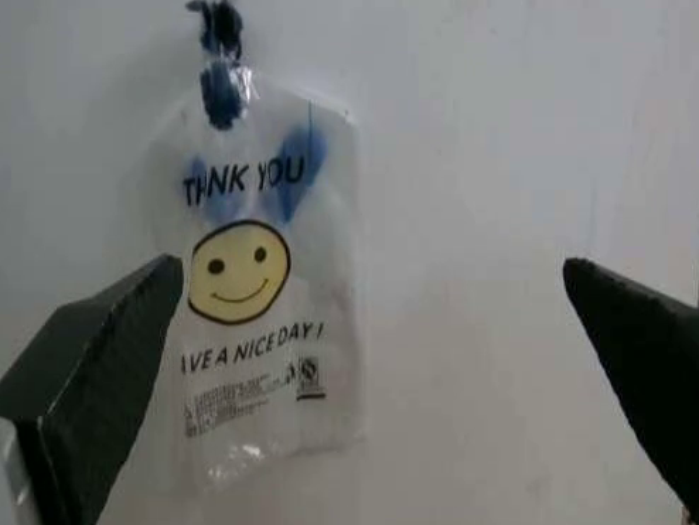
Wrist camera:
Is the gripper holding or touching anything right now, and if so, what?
Nothing, it's empty.
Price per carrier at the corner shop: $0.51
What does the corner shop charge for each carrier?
The corner shop charges $0.51 for each carrier.
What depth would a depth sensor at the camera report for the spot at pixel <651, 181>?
525 mm from the camera.
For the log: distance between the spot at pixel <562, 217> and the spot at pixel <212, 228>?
I get 406 mm.
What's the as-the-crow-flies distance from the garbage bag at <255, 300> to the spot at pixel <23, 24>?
About 361 mm apart.
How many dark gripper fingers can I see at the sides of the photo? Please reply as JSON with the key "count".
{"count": 2}
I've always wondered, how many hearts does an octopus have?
An octopus has three hearts.
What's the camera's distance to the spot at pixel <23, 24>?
Close to 512 mm.
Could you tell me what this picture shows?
A clear plastic bag printed with a yellow smiley face and a thank-you message is against a pale surface with dark blue marks, seen between two black gripper fingers.
